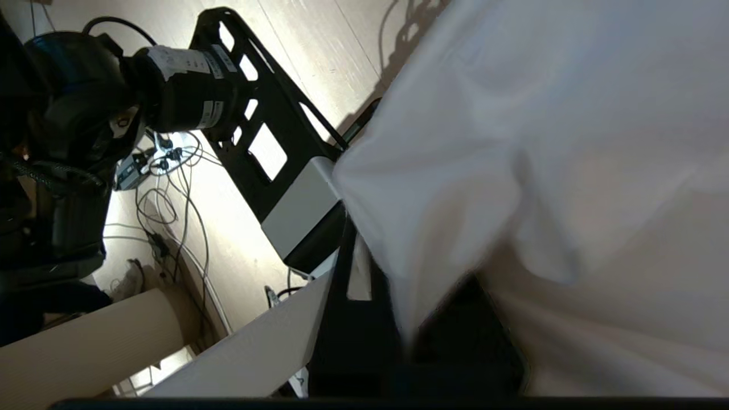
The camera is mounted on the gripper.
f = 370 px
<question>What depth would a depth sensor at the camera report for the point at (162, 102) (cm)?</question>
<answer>Around 36.9 cm.</answer>
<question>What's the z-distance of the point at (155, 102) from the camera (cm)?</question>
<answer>Around 37.1 cm.</answer>
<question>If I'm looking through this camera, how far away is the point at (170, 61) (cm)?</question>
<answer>Around 36.9 cm.</answer>
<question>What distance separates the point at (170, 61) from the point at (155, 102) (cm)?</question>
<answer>Around 4.4 cm.</answer>
